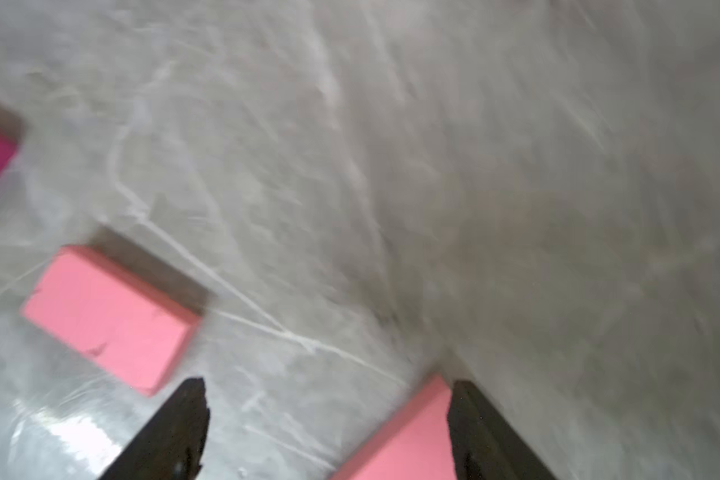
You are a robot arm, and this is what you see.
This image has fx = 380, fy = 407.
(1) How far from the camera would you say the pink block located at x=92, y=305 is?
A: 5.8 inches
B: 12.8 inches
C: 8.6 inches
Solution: A
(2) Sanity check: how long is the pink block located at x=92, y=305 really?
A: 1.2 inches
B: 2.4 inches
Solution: B
